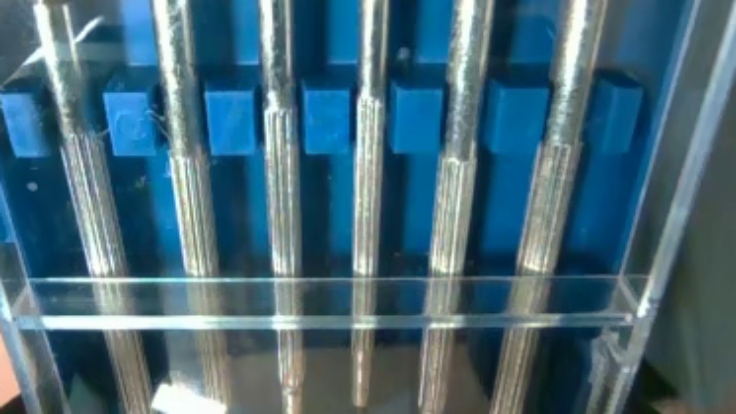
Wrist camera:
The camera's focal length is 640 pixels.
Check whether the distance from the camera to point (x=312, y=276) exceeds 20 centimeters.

Nope.

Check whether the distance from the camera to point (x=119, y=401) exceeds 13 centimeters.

Nope.

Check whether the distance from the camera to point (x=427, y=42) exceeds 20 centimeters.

Nope.

